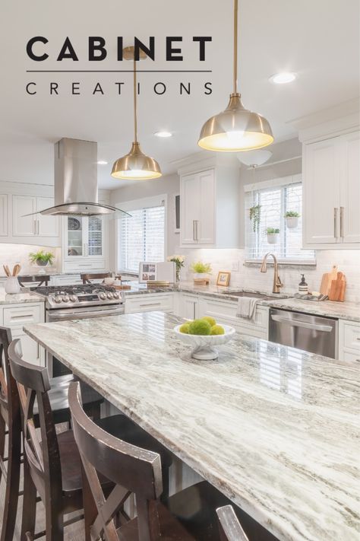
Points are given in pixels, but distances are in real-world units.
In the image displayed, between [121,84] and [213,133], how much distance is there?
4.75ft

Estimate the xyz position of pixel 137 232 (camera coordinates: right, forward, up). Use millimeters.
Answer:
(-773, 7098, 684)

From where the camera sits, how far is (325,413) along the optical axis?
3.82ft

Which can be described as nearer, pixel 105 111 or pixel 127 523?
pixel 127 523

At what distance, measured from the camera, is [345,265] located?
11.8 ft

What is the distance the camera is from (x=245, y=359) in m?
1.72

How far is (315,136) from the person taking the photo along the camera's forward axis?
339 centimetres

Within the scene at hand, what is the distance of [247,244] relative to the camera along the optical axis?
470 centimetres

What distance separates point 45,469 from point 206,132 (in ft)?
4.49

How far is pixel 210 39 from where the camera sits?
7.11ft

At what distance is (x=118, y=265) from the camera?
760 cm

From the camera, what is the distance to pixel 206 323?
1670 millimetres

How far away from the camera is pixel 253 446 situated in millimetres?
972

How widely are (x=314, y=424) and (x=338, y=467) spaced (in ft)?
0.72

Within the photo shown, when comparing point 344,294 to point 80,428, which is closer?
point 80,428

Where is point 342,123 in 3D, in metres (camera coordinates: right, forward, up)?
(1.30, 3.15, 1.17)

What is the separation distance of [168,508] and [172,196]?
5174 millimetres

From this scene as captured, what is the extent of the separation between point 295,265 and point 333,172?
1122 mm

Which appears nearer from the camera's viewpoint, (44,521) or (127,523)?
(127,523)

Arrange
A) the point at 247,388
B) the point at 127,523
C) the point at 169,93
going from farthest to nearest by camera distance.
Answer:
1. the point at 169,93
2. the point at 247,388
3. the point at 127,523

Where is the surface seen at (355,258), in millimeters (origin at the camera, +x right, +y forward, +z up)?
(1559, 3496, 108)

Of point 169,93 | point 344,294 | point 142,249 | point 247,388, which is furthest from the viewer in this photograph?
point 142,249

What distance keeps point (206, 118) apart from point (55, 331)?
2261mm
